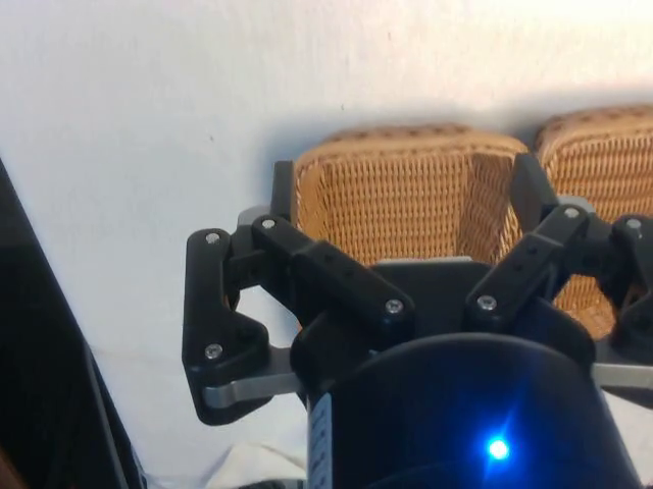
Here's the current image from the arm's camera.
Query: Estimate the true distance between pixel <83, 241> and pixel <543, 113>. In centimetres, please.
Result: roughly 43.8 centimetres
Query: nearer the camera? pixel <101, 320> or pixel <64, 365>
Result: pixel <101, 320>
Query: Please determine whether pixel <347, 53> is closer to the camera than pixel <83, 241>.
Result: yes
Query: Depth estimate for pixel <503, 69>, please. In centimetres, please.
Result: roughly 50.4 centimetres
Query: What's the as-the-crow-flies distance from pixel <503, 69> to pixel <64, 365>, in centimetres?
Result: roughly 120.3 centimetres
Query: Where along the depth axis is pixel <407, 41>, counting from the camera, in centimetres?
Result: roughly 48.2 centimetres
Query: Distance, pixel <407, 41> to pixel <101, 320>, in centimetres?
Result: roughly 43.3 centimetres
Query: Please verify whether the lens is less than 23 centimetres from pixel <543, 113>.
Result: no
